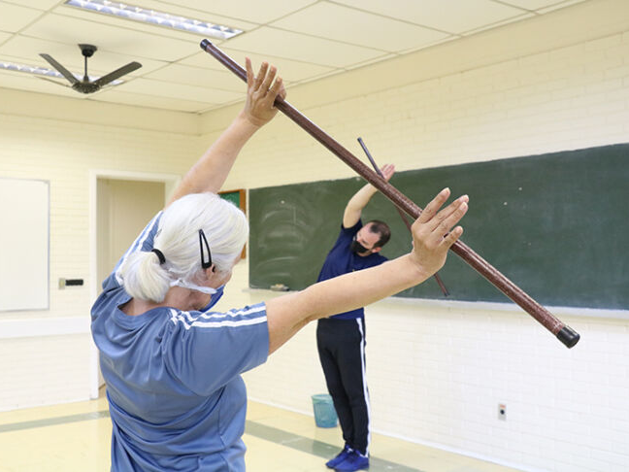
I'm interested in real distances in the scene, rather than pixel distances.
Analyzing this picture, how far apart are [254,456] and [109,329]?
150 inches

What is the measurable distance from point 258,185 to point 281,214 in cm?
48

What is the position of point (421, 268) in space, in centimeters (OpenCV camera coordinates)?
(19, 6, 124)

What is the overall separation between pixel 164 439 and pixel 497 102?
13.1ft

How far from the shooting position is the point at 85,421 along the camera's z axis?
6120 millimetres

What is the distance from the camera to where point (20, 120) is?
6634 mm

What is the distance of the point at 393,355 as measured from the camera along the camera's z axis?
18.1 feet

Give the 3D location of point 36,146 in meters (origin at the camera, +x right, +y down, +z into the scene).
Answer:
(-2.67, -0.86, 6.71)

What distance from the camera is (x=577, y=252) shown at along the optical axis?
439 centimetres

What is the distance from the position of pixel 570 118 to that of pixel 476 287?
1.30 metres

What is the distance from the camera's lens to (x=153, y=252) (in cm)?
141

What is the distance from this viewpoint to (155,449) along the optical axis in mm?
1463

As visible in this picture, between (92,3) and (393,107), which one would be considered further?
(393,107)

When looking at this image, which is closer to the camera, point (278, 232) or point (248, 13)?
point (248, 13)

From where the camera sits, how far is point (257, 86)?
1.71 m

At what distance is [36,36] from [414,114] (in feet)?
9.19

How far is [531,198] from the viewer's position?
463 centimetres

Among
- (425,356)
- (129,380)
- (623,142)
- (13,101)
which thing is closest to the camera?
(129,380)

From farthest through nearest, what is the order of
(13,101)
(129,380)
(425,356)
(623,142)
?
(13,101), (425,356), (623,142), (129,380)

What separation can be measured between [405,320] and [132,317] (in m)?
4.16

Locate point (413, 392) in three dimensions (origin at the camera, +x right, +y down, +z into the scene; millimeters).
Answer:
(751, 1196, 5377)

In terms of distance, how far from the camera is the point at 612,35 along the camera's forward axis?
4.23m

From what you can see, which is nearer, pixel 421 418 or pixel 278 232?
pixel 421 418
